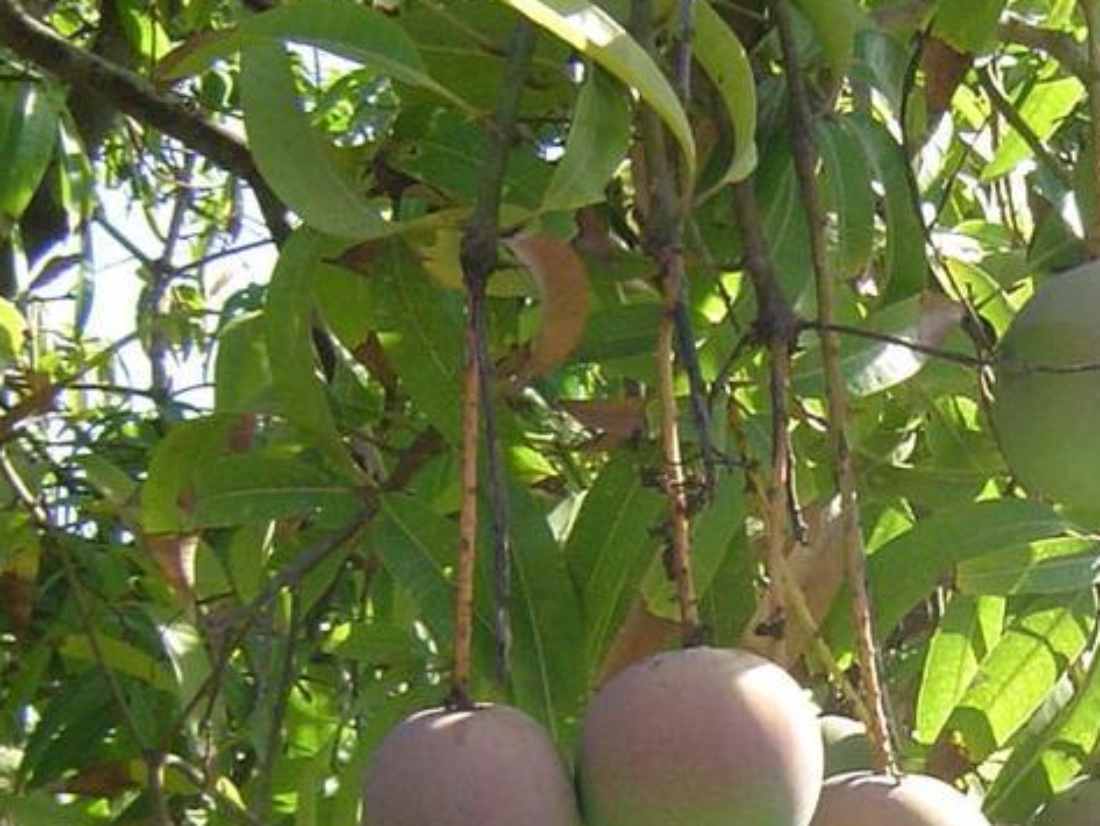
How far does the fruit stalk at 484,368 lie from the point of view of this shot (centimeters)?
Roughly 117.3 centimeters
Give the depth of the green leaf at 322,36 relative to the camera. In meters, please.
Roughly 1.210 meters
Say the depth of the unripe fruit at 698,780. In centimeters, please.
Roughly 115.9 centimeters
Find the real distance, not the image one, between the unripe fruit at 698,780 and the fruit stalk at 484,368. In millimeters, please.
Roughly 162 millimeters
